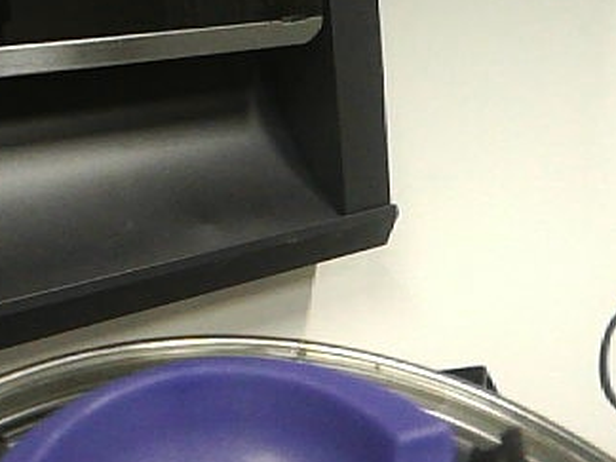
Estimate the camera's range to the spot at pixel <390, 211>.
Answer:
About 51.9 cm.
How far does the spot at pixel <10, 101> lie from the point of view of this shot?
Answer:
About 41.8 cm.
If I'm looking through this camera, how far away is the spot at pixel <508, 73>?
Answer:
About 65.0 cm.
the depth at the spot at pixel <204, 172>?
Answer:
About 47.7 cm.
What's the depth to the spot at pixel <65, 369>?
Answer:
About 17.1 cm.
What distance is there between the spot at pixel <508, 73> and the spot at pixel <37, 215>?
Answer:
About 36.0 cm.
Tell me if the spot at pixel <37, 215> is nearer to the camera than 30 cm. True or false?
Answer:
False.
